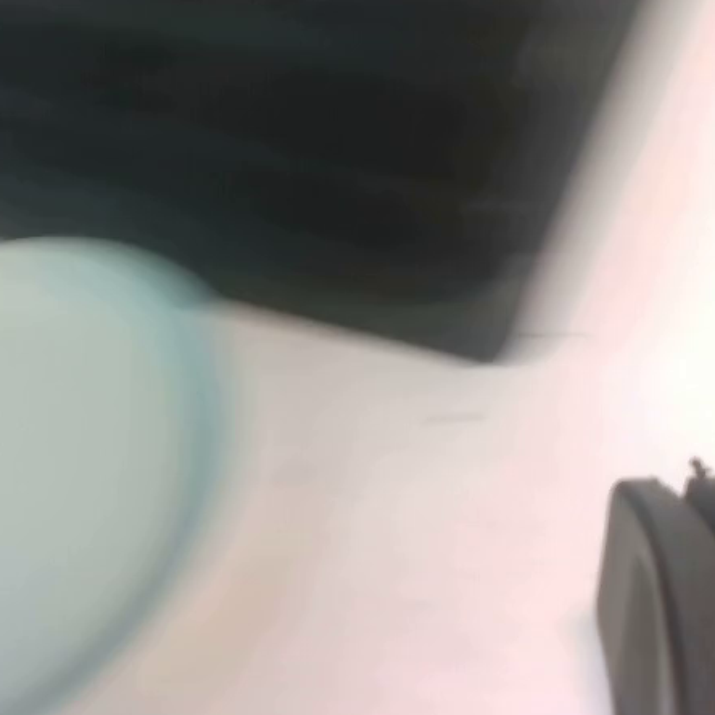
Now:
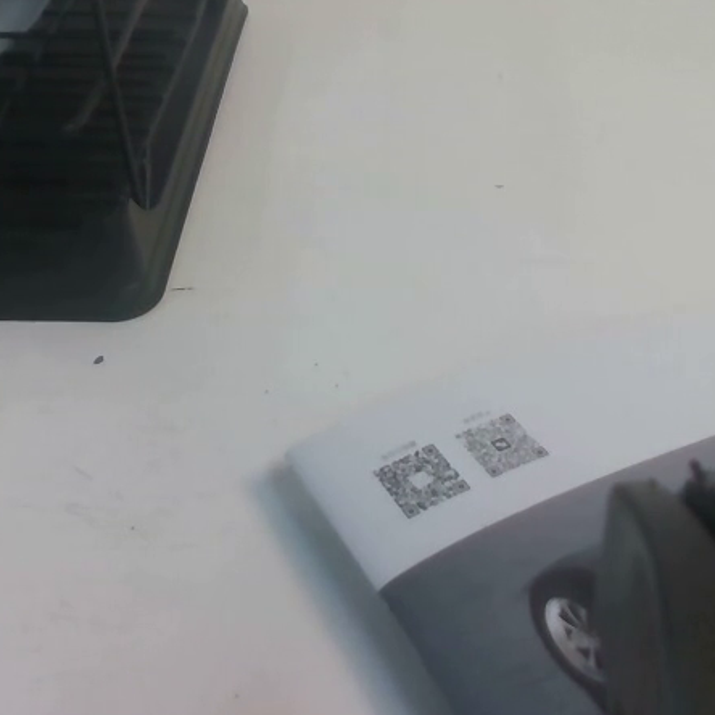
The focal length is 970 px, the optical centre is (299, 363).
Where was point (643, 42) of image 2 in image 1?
out of view
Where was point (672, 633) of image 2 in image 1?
on the gripper
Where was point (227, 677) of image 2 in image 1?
out of view
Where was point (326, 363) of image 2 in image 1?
hidden
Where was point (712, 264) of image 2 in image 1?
out of view
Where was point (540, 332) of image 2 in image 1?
out of view
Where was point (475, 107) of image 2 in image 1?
out of view
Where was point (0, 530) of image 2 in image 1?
[339, 649]
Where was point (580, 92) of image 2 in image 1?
out of view
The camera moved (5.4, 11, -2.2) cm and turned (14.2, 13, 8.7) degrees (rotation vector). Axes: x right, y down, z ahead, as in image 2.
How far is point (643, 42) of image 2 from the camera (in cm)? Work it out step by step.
Same point in image 1: out of view, so can't triangulate
Depth ≈ 51.0 cm
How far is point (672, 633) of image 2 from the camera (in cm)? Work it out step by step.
Same point in image 1: it moves with the camera, so can't triangulate
Depth ≈ 8.1 cm
